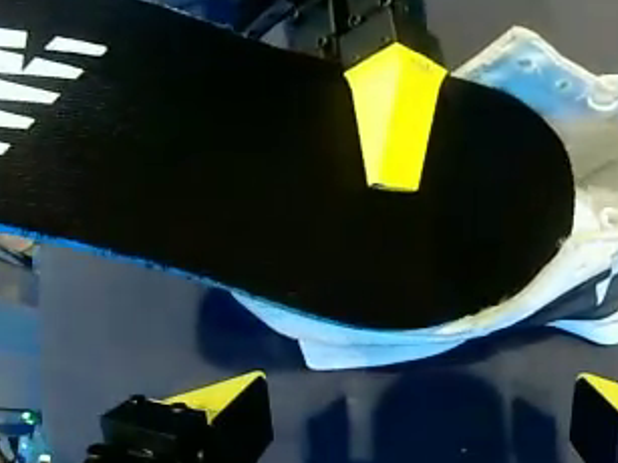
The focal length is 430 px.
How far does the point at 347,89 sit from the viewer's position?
0.11 metres

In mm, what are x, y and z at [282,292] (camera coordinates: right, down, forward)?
(-6, 14, 96)

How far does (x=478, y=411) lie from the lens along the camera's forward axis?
186mm

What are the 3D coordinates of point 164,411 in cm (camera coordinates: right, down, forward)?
(-3.3, 3.7, 8.1)

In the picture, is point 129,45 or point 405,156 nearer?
point 129,45

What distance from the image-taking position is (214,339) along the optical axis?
24.1cm

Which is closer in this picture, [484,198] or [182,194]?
[182,194]

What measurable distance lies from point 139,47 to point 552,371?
0.716 feet

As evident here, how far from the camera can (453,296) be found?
11.5 cm

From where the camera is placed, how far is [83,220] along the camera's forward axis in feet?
0.25

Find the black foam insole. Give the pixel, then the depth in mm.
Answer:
(196, 164), 89 mm

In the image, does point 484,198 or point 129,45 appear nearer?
point 129,45

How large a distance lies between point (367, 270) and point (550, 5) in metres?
0.28

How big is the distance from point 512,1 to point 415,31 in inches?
8.94

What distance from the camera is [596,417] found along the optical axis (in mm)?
77

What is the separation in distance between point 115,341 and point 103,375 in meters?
0.03

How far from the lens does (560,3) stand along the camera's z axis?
24.9 cm

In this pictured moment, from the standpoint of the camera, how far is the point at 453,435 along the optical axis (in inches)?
7.32
